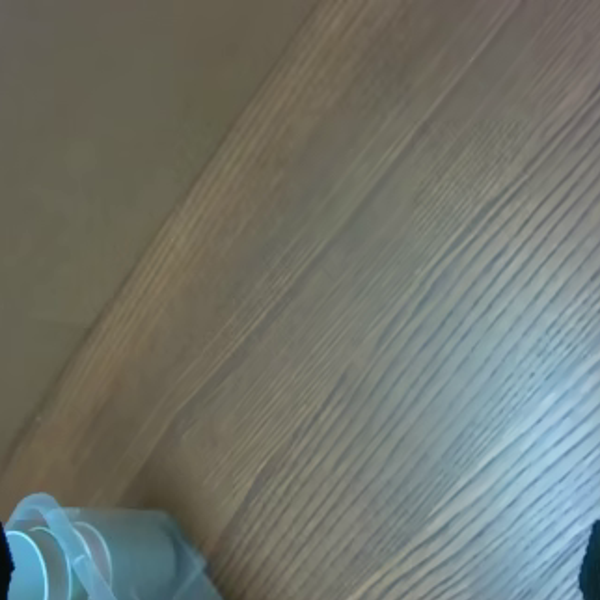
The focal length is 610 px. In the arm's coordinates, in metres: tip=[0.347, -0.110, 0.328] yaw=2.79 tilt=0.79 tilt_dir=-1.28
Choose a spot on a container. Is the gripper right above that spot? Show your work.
Container: pixel (133, 584)
Spot straight below the gripper: (566, 471)
Offset right in the image ~ -0.300 m
Offset up in the image ~ -0.092 m
Image right, in the arm's axes = (cos(yaw), sin(yaw)) = (cos(2.79), sin(2.79)) = (-0.939, 0.344)
Image up, in the arm's axes = (-sin(yaw), cos(yaw)) = (-0.344, -0.939)
Move = offset right * image right + offset up * image up = -0.300 * (-0.939, 0.344) + (-0.092) * (-0.344, -0.939) = (0.313, -0.017) m
Goal = tip + move = (0.347, -0.110) + (0.313, -0.017) = (0.660, -0.127) m
Distance to move = sqrt(0.313**2 + (-0.017)**2) = 0.313 m
Lined up (within 0.02 m)? 0.313 >= 0.02, so no
